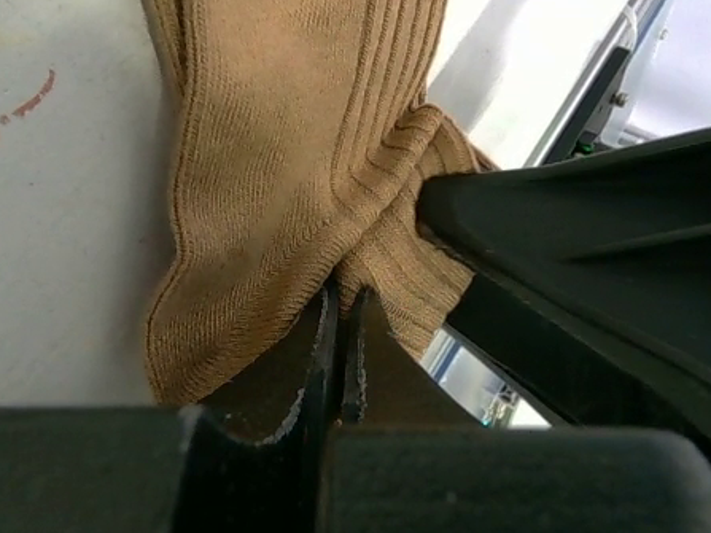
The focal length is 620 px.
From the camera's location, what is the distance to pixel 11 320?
0.279ft

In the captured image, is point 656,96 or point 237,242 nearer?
point 237,242

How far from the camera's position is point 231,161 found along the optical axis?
0.10m

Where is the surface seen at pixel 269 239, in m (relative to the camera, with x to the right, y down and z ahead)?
(-0.017, -0.006, 0.125)

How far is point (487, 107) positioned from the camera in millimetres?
226

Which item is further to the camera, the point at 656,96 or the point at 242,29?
the point at 656,96

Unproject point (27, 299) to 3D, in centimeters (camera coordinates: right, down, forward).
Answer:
(-4.4, 0.4, 8.6)

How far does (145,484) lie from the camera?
3.3 cm

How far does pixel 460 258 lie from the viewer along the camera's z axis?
0.474 feet

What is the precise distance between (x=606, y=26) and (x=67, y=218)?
355 mm

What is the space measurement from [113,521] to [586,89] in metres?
0.40

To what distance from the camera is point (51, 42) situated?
7.0cm

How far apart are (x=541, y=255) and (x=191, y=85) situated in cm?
8.2

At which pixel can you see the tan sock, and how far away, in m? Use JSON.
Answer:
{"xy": [298, 31], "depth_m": 0.102}

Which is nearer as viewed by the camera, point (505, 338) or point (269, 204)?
point (269, 204)

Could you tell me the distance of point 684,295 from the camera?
12.7 cm

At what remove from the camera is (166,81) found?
0.288 ft

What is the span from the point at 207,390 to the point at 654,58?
63.6 centimetres
